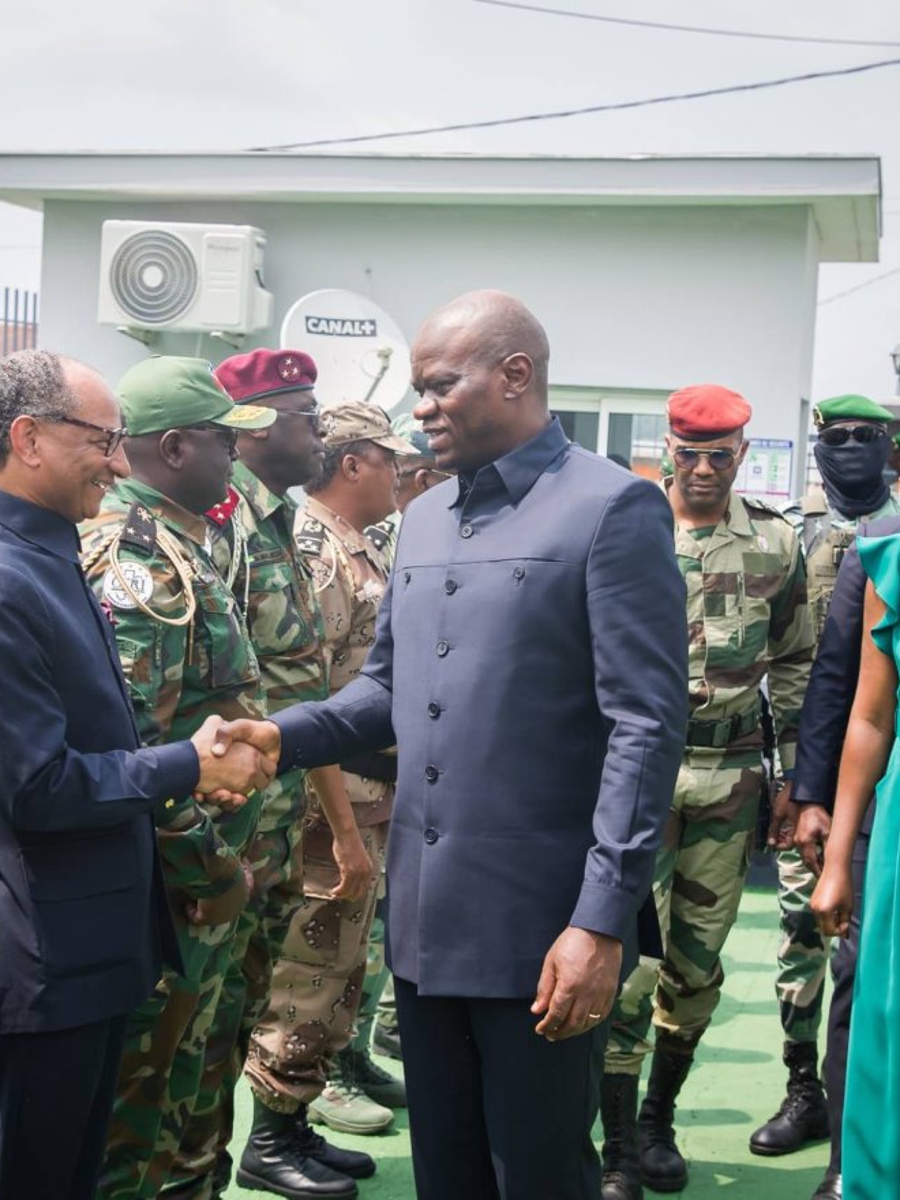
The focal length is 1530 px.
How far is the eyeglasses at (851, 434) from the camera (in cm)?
578.1
